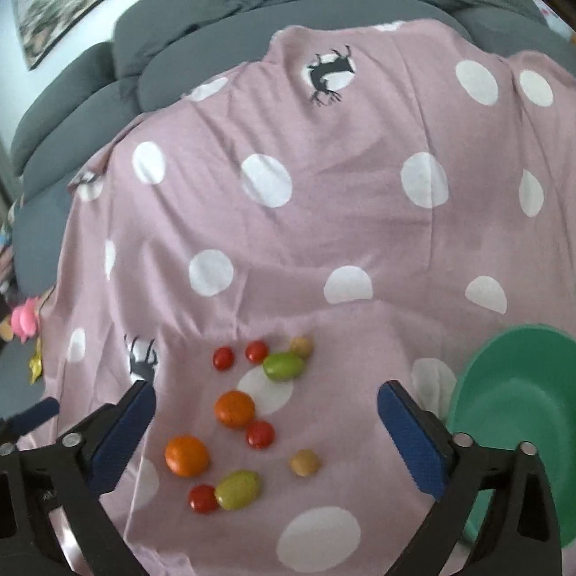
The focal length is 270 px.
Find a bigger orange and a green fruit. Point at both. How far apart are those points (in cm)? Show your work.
Bigger orange: at (187, 455), depth ~ 22.6 cm
Green fruit: at (284, 366), depth ~ 29.0 cm
Offset in the image plane ~ 12.5 cm
Depth offset = 29.0 - 22.6 = 6.4 cm
Total distance = sqrt(offset in the image plane**2 + depth offset**2) = sqrt(12.5**2 + 6.4**2) = 14.0 cm
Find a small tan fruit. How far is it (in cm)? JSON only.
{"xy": [304, 463], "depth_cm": 20.8}
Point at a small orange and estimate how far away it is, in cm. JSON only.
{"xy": [234, 409], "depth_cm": 26.3}
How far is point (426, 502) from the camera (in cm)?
13.8
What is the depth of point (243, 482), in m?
0.203
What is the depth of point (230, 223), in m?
0.368
